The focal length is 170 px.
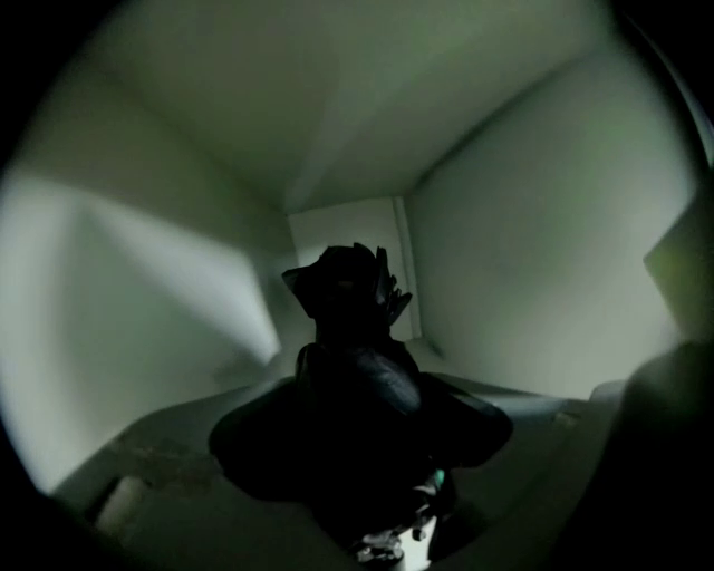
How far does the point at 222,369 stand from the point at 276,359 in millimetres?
68

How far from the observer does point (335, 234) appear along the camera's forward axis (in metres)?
0.272

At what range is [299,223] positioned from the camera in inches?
10.19

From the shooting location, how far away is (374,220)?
0.903 feet

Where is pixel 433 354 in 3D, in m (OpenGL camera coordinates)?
(0.125, -0.114, -0.260)

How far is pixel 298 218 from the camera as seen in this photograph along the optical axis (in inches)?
10.05

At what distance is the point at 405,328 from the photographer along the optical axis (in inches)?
12.23

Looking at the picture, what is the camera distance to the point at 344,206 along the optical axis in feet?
0.865

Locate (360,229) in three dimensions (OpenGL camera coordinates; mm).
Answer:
(2, 98, -276)

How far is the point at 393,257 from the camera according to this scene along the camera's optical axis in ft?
0.953

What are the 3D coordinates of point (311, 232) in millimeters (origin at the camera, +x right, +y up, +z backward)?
(-79, 90, -266)

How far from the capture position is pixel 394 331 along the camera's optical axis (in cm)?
30.8

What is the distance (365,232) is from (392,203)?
70mm

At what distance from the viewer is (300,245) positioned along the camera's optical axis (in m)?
0.267
